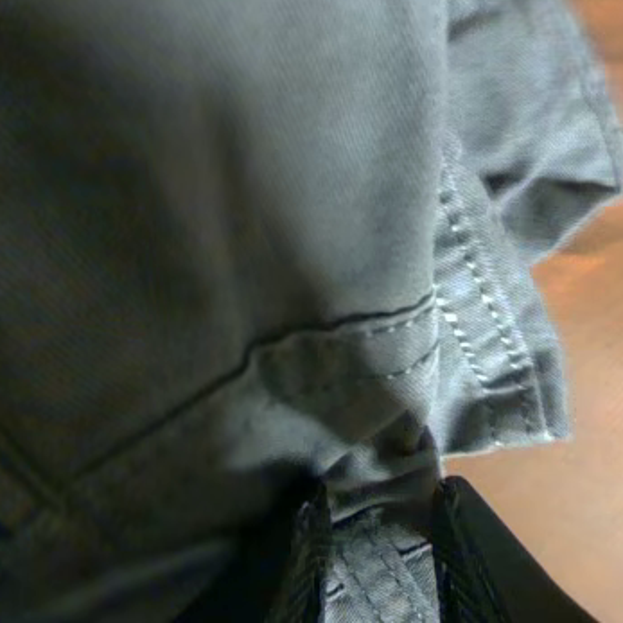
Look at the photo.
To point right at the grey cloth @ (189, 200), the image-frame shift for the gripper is up.
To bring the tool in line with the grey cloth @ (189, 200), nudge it left.
